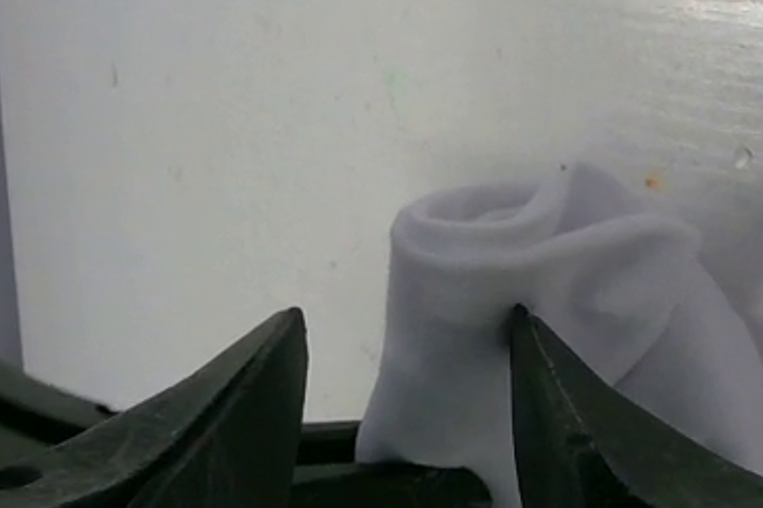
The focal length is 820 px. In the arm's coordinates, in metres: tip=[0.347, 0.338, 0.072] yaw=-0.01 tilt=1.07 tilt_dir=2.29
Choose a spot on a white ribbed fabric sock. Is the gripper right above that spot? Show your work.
White ribbed fabric sock: pixel (577, 247)
Going straight down, the gripper lands at: (445, 325)
Offset right in the image: about 0.019 m
Offset up in the image: about 0.016 m
Image right, in the arm's axes = (cos(yaw), sin(yaw)) = (cos(-0.01), sin(-0.01)) = (1.000, -0.010)
Image up, in the arm's axes = (-sin(yaw), cos(yaw)) = (0.010, 1.000)
Move = offset right * image right + offset up * image up = 0.019 * (1.000, -0.010) + 0.016 * (0.010, 1.000) = (0.019, 0.016) m
New position = tip + move = (0.347, 0.338) + (0.019, 0.016) = (0.366, 0.354) m
Distance to move = sqrt(0.019^2 + 0.016^2) = 0.025 m
Lined up (within 0.02 m)? 0.025 >= 0.02, so no
